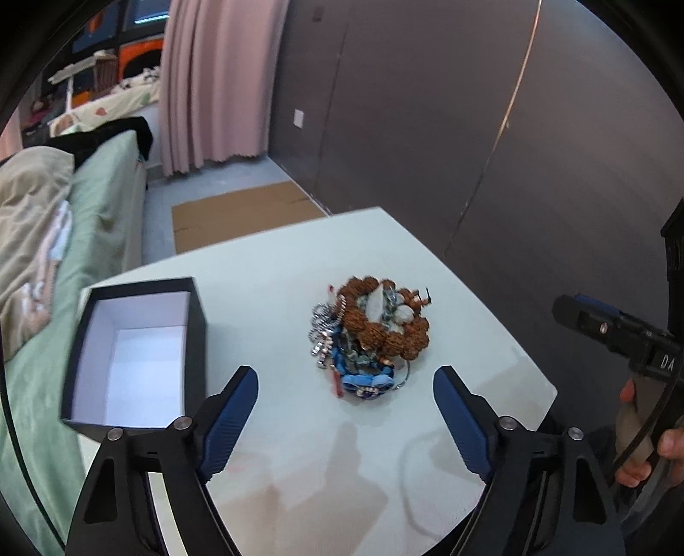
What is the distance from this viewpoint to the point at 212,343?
206 millimetres

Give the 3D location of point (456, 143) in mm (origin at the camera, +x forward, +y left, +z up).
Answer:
(555, -292, 400)

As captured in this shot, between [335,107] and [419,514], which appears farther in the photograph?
[335,107]

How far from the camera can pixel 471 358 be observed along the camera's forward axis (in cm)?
23.9

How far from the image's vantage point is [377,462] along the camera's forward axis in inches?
6.50

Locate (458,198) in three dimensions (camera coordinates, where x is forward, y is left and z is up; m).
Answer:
(0.618, -0.305, 0.262)

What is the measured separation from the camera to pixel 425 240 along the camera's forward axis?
0.770 meters

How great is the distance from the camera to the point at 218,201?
1.133 metres

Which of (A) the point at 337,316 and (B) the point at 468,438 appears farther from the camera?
(A) the point at 337,316

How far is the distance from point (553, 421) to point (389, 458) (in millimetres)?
690

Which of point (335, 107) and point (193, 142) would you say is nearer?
point (335, 107)

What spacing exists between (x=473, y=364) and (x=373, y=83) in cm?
91.2

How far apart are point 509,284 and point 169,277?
0.688 meters

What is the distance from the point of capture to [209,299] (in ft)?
0.770

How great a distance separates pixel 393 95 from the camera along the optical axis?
2.098ft

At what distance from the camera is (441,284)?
30.3 centimetres

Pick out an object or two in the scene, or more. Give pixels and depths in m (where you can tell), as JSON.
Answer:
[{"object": "white desk", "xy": [265, 282], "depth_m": 0.262}, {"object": "silver chain", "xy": [323, 329]}, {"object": "open black box", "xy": [137, 355], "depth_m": 0.175}]

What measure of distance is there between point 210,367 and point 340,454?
4.87 inches
